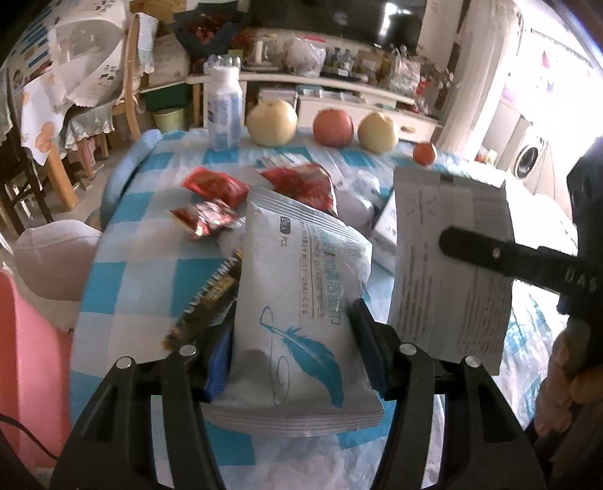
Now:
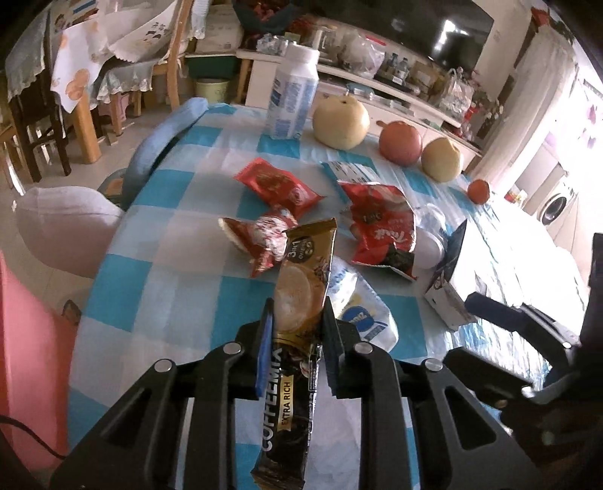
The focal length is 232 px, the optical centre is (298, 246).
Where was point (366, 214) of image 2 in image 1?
[290, 191]
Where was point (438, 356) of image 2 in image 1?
[385, 300]
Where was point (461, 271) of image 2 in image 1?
[390, 218]
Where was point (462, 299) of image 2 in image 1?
[394, 242]
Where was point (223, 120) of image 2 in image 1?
[174, 145]
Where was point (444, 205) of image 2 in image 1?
[383, 171]
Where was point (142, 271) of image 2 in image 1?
[119, 269]
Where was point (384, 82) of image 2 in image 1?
[331, 77]
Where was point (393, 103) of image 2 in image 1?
[344, 95]
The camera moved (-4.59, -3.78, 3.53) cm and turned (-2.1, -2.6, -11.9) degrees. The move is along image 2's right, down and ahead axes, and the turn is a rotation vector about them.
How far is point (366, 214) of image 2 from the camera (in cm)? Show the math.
Match in image 1: (290, 191)
Lens distortion: small
Without the rotation = (290, 191) rotated by (2.1, 2.6, 11.9) degrees = (313, 183)
Parallax in x = 313 - 366 = -53 px
Pixels from centre = 313 - 298 = 15 px
Depth = (focal length * move right - pixels from centre * move ahead) / parallax = (232 * (-4.59) - 15 * 3.53) / (-53) = (-1064.88 - 52.95) / (-53) = -1117.83 / (-53) = 21.1 cm
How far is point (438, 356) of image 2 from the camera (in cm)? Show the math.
Match in image 1: (385, 300)
Lens distortion: too large to triangulate
Estimated depth ~ 15.5 cm
